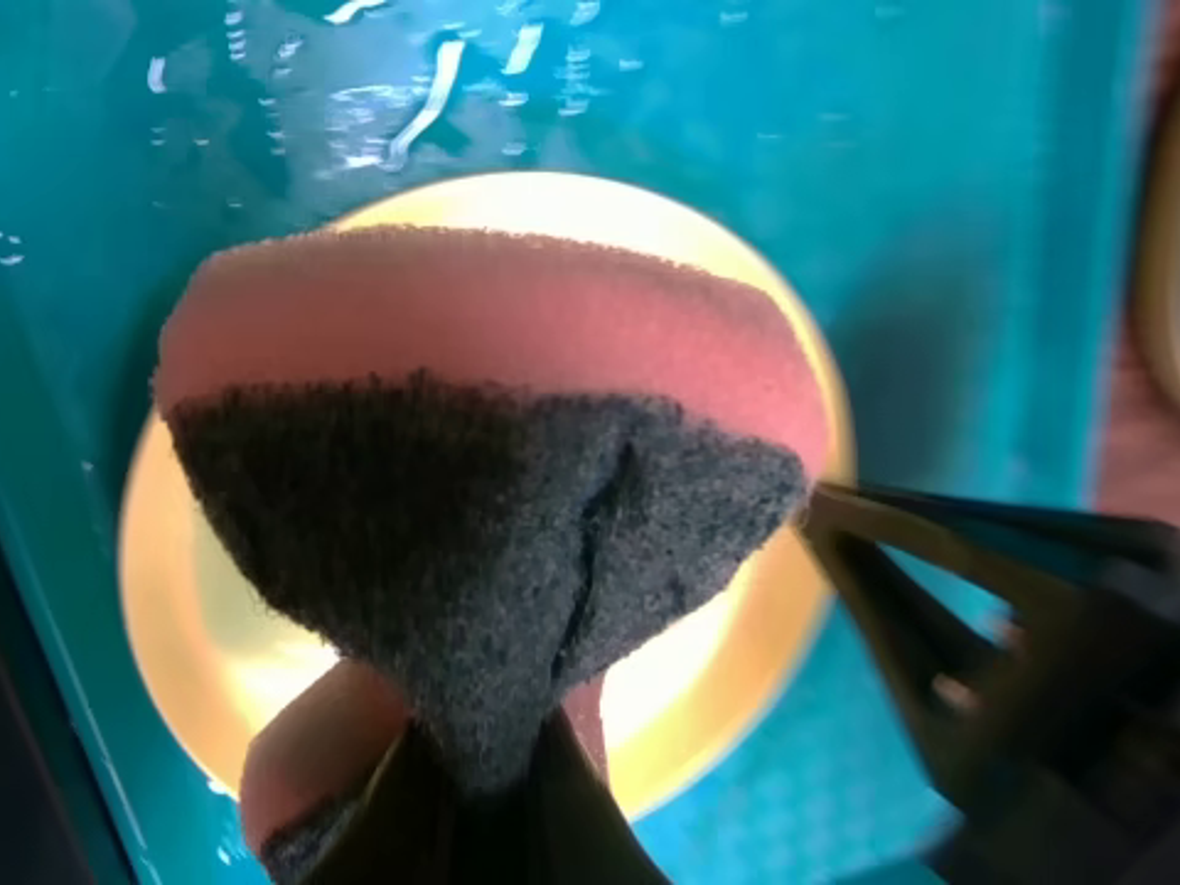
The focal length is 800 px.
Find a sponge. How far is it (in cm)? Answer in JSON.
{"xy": [495, 419], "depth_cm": 6.3}
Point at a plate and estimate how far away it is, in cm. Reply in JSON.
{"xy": [227, 660], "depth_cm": 21.2}
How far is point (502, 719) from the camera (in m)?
0.072
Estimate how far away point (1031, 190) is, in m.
0.230
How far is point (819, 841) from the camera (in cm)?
29.5
